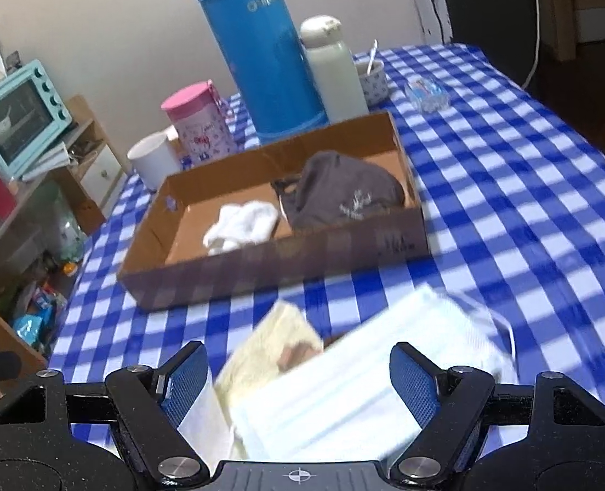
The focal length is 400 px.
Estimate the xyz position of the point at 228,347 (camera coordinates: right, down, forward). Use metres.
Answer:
(-0.073, 0.101, 0.391)

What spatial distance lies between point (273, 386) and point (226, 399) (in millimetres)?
62

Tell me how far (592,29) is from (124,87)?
3.169 metres

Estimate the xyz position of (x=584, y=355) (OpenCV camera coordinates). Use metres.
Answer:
(0.224, 0.086, 0.260)

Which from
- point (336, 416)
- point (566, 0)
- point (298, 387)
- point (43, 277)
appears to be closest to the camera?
point (336, 416)

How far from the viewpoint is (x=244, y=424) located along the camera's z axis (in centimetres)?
26.5

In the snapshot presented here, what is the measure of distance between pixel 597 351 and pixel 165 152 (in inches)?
26.89

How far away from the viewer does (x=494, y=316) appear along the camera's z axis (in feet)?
1.049

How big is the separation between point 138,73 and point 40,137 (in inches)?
16.16

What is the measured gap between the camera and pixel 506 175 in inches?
17.40

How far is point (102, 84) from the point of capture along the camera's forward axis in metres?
1.280

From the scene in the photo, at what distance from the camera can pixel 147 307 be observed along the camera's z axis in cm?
46.5

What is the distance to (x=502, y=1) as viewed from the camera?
33.83 inches

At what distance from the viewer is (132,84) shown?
1.296 metres

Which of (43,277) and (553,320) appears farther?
(43,277)

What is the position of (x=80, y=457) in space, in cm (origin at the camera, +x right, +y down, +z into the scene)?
(-3.6, 3.4, 5.3)

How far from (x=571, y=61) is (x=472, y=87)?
238.1 cm

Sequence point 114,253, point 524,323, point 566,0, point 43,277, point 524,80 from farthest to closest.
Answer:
point 566,0 → point 43,277 → point 524,80 → point 114,253 → point 524,323

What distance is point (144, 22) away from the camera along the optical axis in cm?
115.6

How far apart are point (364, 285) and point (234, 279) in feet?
0.442

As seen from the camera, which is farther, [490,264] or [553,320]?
[490,264]

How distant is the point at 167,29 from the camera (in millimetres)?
1182

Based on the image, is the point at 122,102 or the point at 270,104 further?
the point at 122,102
